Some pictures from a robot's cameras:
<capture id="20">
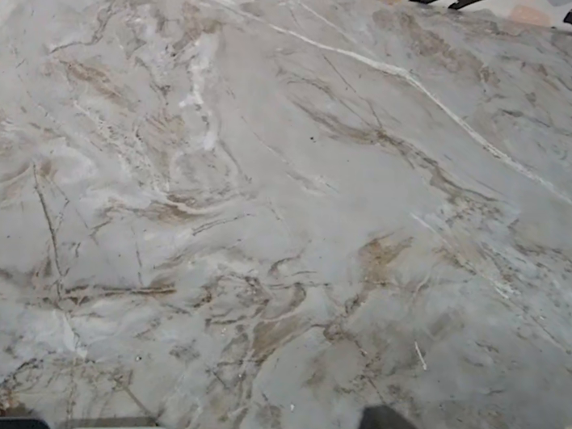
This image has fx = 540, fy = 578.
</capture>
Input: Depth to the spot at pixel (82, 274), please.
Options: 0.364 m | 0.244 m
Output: 0.364 m
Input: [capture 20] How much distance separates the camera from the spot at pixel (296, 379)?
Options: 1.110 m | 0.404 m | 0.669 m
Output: 0.404 m
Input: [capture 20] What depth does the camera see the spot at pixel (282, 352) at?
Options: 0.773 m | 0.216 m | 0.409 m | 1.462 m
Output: 0.409 m
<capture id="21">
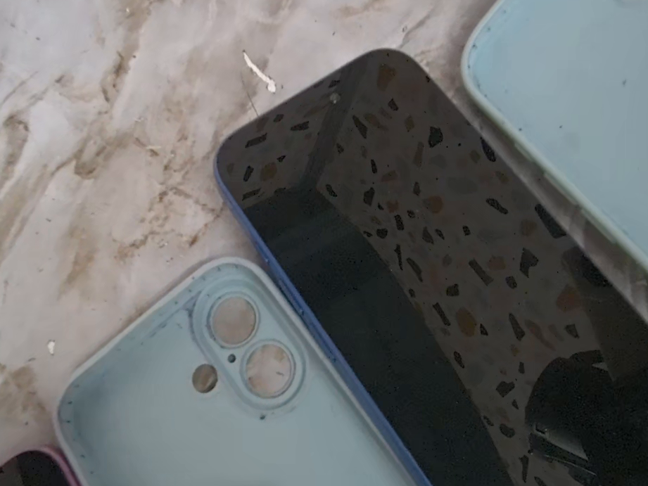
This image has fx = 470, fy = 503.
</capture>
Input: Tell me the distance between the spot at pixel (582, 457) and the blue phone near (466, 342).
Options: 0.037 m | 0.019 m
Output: 0.037 m
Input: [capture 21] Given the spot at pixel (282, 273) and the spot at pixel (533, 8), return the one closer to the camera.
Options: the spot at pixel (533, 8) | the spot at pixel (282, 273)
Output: the spot at pixel (282, 273)
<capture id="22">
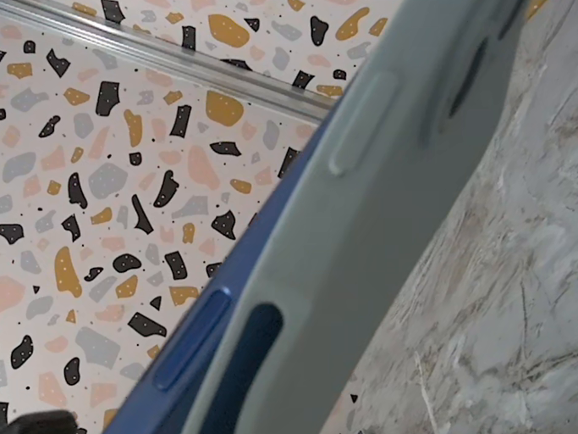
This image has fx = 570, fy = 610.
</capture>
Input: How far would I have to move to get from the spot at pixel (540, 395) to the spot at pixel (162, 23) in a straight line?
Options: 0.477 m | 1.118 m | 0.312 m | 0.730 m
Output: 0.730 m
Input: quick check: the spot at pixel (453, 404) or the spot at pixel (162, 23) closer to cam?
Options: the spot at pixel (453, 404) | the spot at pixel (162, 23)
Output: the spot at pixel (453, 404)
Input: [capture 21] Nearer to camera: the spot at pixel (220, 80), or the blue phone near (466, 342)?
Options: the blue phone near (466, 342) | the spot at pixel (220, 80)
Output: the blue phone near (466, 342)
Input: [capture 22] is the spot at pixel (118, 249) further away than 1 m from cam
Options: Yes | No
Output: No
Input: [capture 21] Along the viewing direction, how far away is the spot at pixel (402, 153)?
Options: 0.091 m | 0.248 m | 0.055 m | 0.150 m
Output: 0.150 m
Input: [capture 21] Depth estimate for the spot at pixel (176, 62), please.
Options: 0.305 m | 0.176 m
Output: 0.176 m
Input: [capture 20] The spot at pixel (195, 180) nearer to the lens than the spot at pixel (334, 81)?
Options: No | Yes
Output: Yes
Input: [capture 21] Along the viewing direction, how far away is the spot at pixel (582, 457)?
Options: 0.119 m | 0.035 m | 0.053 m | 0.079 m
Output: 0.119 m
